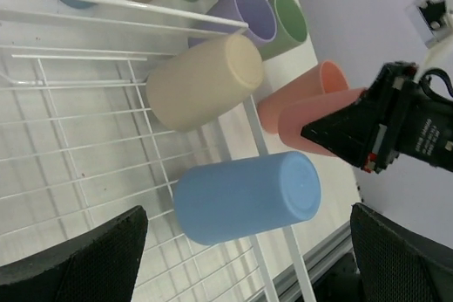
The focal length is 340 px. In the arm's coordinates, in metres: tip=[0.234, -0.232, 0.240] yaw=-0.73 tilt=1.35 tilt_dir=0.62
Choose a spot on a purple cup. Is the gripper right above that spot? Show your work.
Purple cup: at (246, 3)
Going straight down, the gripper lands at: (61, 258)
Gap right in the picture ≈ 0.134 m
Gap up in the picture ≈ 0.330 m
Picture right, in the arm's axes = (cos(yaw), sin(yaw)) = (cos(-0.73), sin(-0.73)) = (0.745, -0.667)
Picture up, in the arm's axes = (-sin(yaw), cos(yaw)) = (0.667, 0.745)
Move = gap right × picture right + gap up × picture up = 0.134 × (0.745, -0.667) + 0.330 × (0.667, 0.745) = (0.320, 0.156) m
Target = tip + move = (0.234, -0.232) + (0.320, 0.156) = (0.554, -0.076) m
Distance to move = √(0.320² + 0.156²) = 0.356 m
Lined up (within 0.02 m)? 0.356 ≥ 0.02, so no
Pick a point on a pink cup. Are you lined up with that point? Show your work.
Pink cup: at (309, 110)
Going straight down, the gripper lands at: (61, 258)
Gap right in the picture ≈ 0.186 m
Gap up in the picture ≈ 0.170 m
Picture right, in the arm's axes = (cos(yaw), sin(yaw)) = (cos(-0.73), sin(-0.73)) = (0.745, -0.667)
Picture up, in the arm's axes = (-sin(yaw), cos(yaw)) = (0.667, 0.745)
Move = gap right × picture right + gap up × picture up = 0.186 × (0.745, -0.667) + 0.170 × (0.667, 0.745) = (0.252, 0.003) m
Target = tip + move = (0.234, -0.232) + (0.252, 0.003) = (0.486, -0.229) m
Distance to move = √(0.252² + 0.003²) = 0.252 m
Lined up (within 0.02 m)? 0.252 ≥ 0.02, so no
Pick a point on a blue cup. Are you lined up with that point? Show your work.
Blue cup: at (232, 200)
Going straight down, the gripper lands at: (61, 258)
Gap right in the picture ≈ 0.093 m
Gap up in the picture ≈ 0.049 m
Picture right, in the arm's axes = (cos(yaw), sin(yaw)) = (cos(-0.73), sin(-0.73)) = (0.745, -0.667)
Picture up, in the arm's axes = (-sin(yaw), cos(yaw)) = (0.667, 0.745)
Move = gap right × picture right + gap up × picture up = 0.093 × (0.745, -0.667) + 0.049 × (0.667, 0.745) = (0.102, -0.026) m
Target = tip + move = (0.234, -0.232) + (0.102, -0.026) = (0.336, -0.258) m
Distance to move = √(0.102² + (-0.026)²) = 0.105 m
Lined up (within 0.02 m)? 0.105 ≥ 0.02, so no
